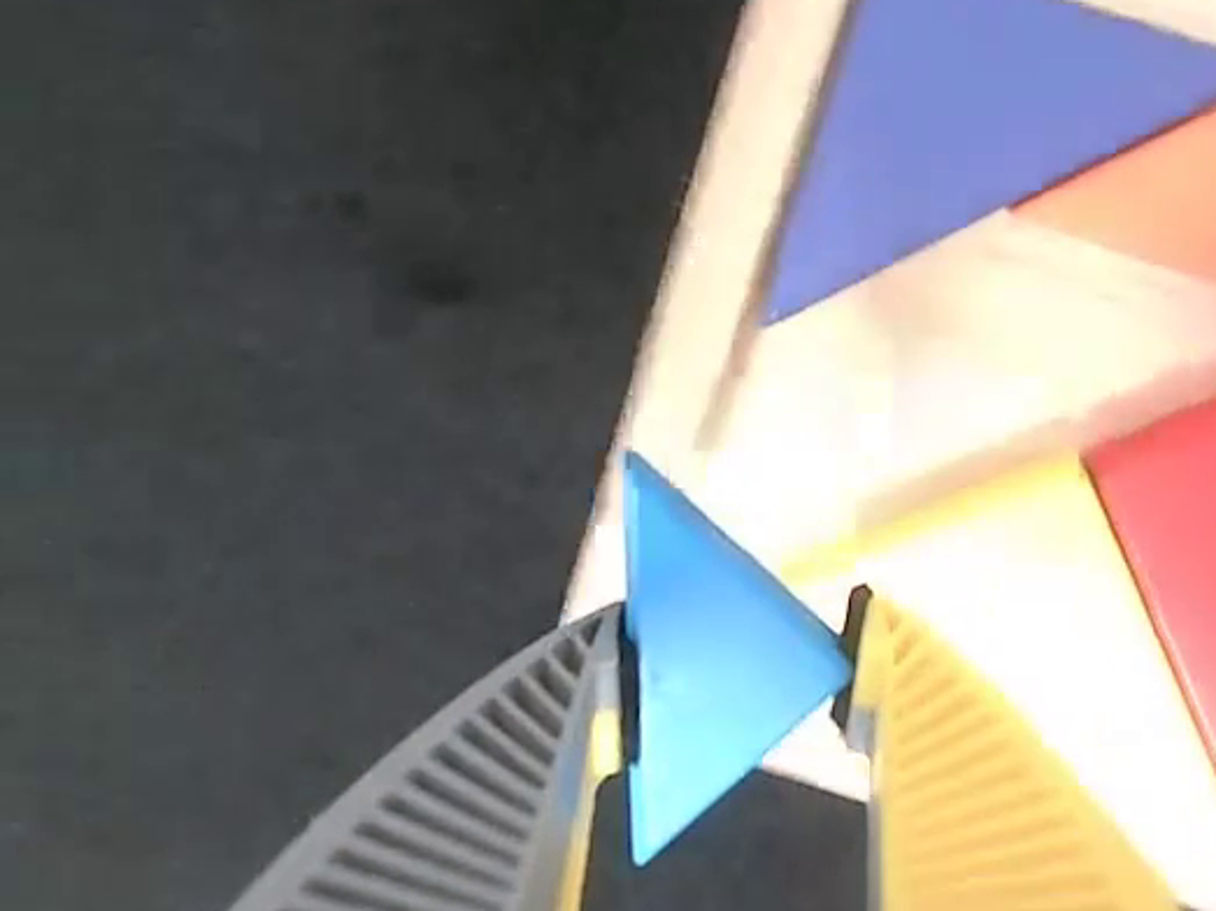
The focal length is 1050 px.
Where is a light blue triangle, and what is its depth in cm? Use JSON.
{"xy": [735, 661], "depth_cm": 11.8}
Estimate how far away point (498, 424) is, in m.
0.150
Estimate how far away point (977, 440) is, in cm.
14.1
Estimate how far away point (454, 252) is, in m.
0.142
